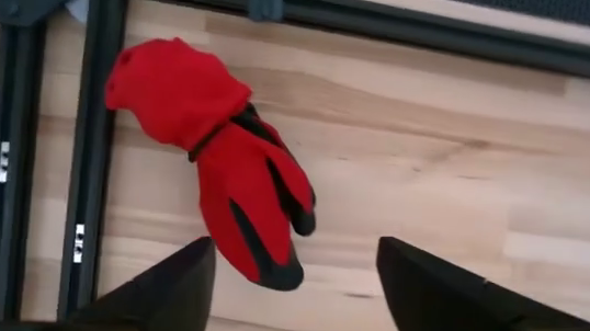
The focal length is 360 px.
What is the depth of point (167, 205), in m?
0.27
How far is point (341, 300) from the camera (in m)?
0.29
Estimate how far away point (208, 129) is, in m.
0.21
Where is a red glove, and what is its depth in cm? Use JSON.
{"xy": [172, 84], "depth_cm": 20.6}
